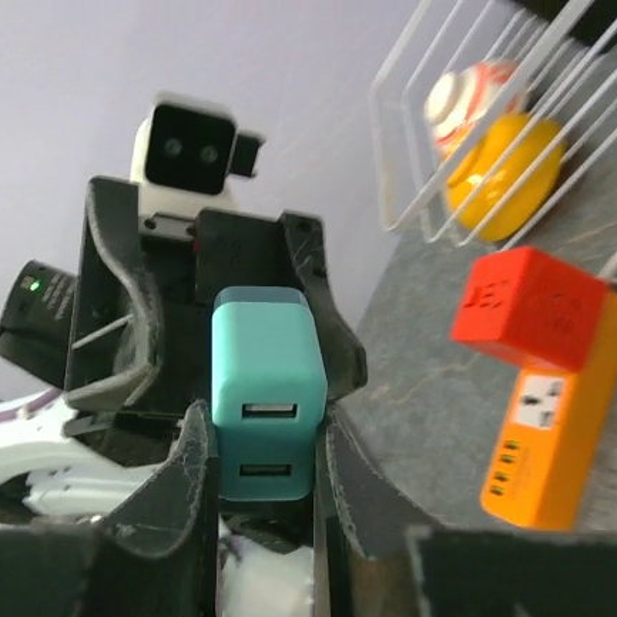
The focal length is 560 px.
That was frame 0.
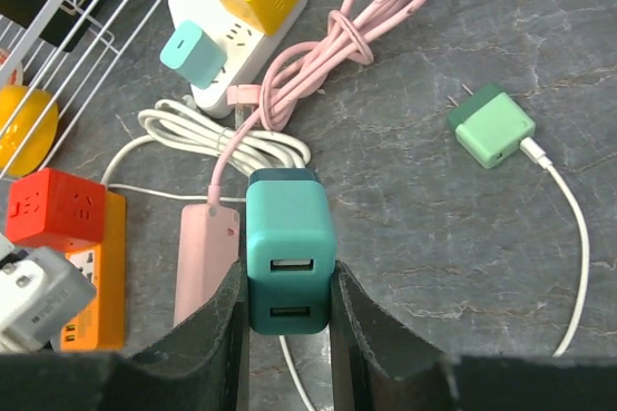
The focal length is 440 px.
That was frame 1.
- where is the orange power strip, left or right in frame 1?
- left
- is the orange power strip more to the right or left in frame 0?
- right
